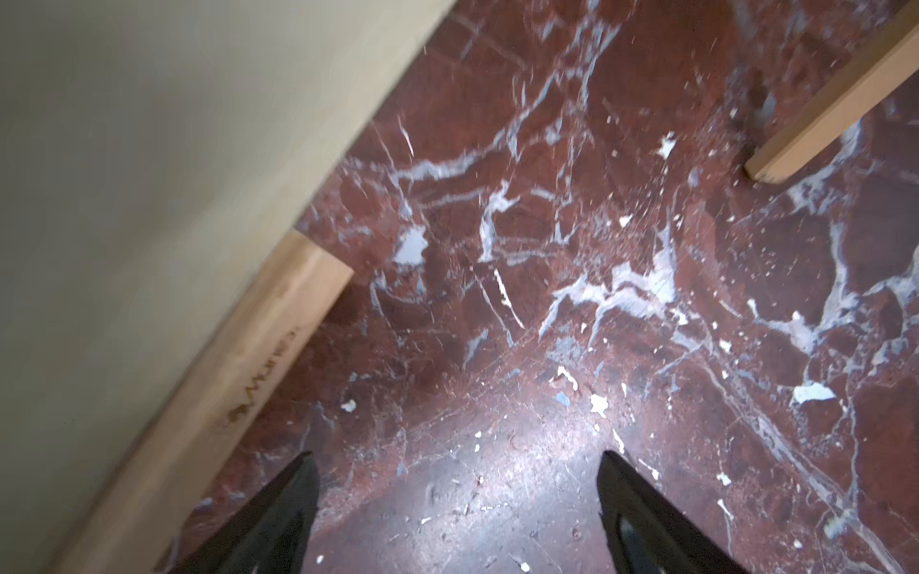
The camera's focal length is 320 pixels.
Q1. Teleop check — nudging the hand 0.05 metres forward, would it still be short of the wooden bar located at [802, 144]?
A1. Yes.

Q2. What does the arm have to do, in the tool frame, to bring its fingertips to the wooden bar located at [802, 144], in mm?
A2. 181 right, 74 up, 119 forward

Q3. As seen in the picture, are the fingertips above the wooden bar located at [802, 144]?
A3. No.

